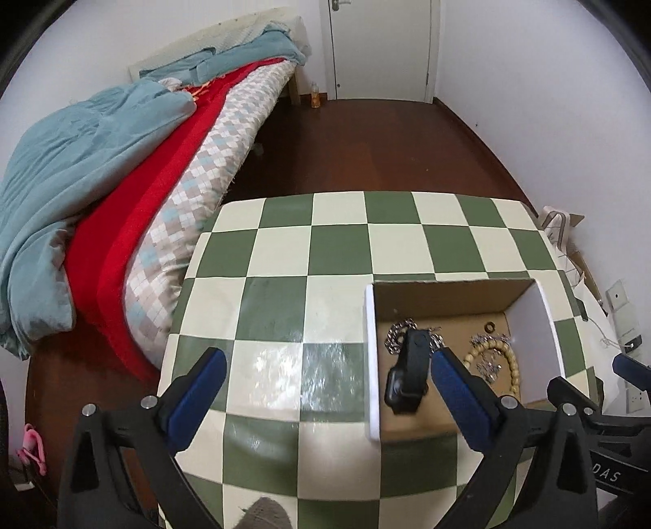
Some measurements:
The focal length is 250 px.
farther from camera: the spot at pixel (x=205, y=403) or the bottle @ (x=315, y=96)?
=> The bottle @ (x=315, y=96).
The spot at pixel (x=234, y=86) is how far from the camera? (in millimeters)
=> 789 mm.
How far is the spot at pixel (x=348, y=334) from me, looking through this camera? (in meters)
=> 0.249 m.
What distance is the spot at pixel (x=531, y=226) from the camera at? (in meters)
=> 0.314 m.
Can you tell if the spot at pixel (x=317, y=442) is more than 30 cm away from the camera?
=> Nope.
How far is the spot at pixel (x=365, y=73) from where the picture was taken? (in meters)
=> 1.547 m.
